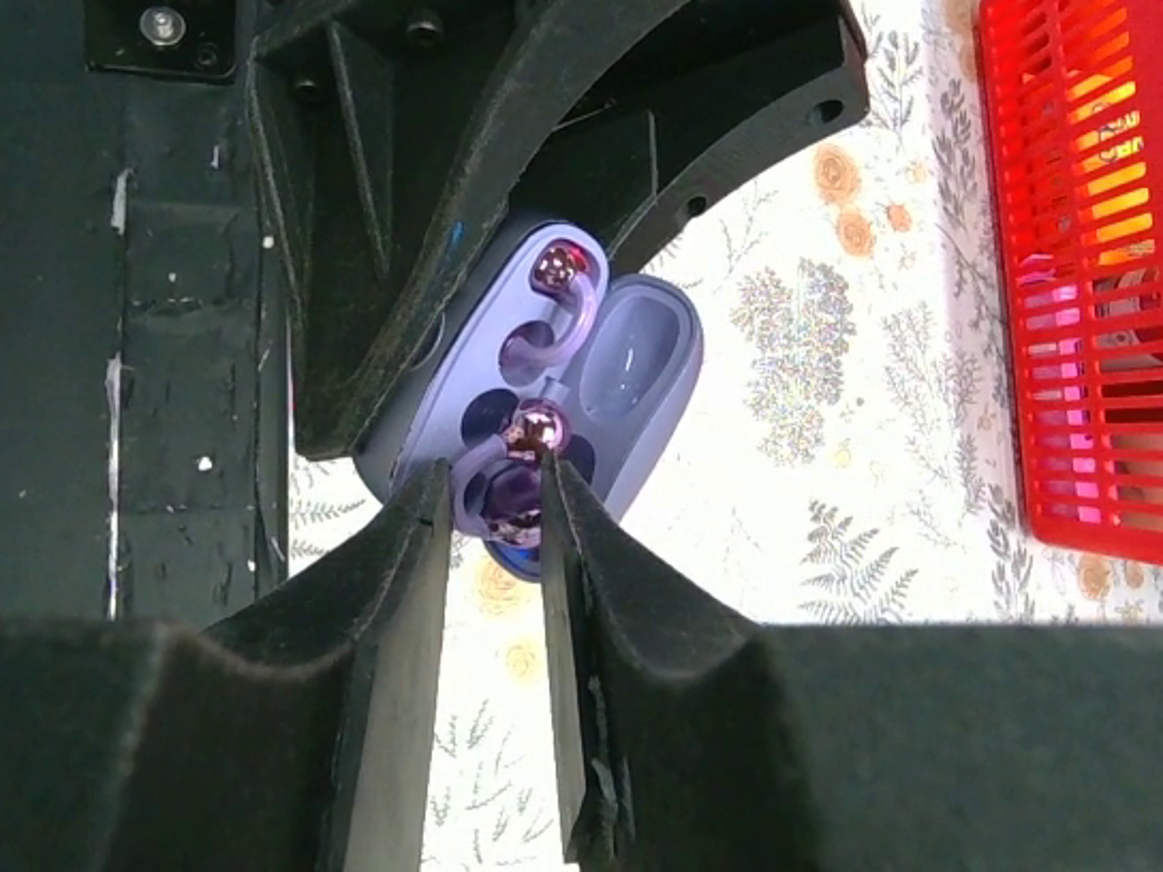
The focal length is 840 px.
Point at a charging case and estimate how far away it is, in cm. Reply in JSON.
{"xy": [623, 392], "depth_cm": 15.8}
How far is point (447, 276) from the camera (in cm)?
14.6
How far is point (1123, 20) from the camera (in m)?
0.48
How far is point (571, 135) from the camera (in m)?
0.18
